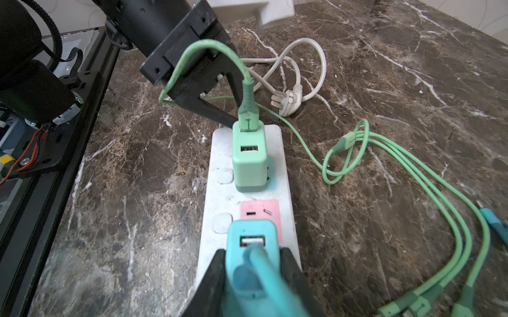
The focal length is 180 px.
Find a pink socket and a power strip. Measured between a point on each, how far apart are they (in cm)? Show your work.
Pink socket: at (259, 210), depth ≈ 14.9 cm
Power strip: at (220, 153), depth ≈ 18.5 cm
Offset across the image ≈ 6.0 cm
Depth offset = 18.5 − 14.9 = 3.6 cm
Straight-line distance = √(offset across the image² + depth offset²) = √(6.0² + 3.6²) = 7.0 cm
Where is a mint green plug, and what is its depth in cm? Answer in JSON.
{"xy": [249, 161], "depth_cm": 12.7}
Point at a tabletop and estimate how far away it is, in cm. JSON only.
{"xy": [385, 82], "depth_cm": 27.6}
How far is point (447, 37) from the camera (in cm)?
33.4
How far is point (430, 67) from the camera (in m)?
0.290
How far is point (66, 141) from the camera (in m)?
0.234
